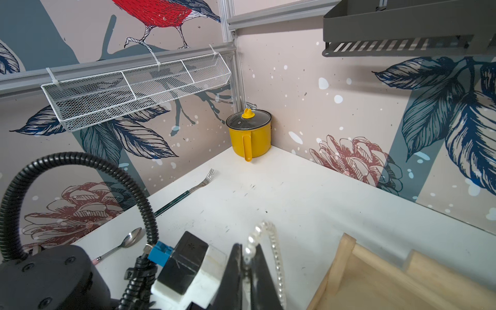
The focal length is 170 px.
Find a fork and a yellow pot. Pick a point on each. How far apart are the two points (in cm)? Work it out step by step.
Fork: at (207, 180), depth: about 58.5 cm
Yellow pot: at (248, 124), depth: about 60.6 cm
Offset across the image: about 22.6 cm
Depth offset = 60.6 - 58.5 = 2.1 cm
Distance = sqrt(offset across the image^2 + depth offset^2) = sqrt(22.6^2 + 2.1^2) = 22.7 cm
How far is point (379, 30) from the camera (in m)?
0.261
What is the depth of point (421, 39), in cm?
26.5
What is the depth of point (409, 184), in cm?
45.6
